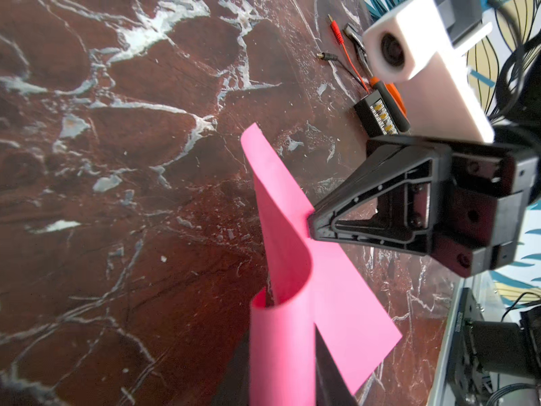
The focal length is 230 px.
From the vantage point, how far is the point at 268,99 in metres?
0.222

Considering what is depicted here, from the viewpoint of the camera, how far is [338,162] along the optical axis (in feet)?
0.884

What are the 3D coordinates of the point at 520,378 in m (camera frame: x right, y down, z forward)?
(0.345, 0.227, 0.297)

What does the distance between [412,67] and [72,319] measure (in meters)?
0.202

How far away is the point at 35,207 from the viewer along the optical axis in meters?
0.107

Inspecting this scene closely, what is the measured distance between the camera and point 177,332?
4.95 inches

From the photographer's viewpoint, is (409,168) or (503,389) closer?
(409,168)

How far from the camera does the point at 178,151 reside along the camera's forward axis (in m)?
0.154

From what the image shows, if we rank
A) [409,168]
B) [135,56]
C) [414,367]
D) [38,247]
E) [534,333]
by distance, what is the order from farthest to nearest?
[534,333]
[414,367]
[135,56]
[409,168]
[38,247]

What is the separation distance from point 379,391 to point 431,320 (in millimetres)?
157

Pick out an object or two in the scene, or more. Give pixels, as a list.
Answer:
- curled sheet (283,351)

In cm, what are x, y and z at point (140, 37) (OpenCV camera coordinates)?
(-8.9, -10.7, 15.9)

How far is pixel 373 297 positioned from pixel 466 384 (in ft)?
0.934

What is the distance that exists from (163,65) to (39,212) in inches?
4.50

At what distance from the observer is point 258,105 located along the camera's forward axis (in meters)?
0.212

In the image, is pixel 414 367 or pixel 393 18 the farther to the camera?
pixel 414 367

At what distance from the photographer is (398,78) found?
0.432 ft

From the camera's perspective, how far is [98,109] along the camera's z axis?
5.20 inches
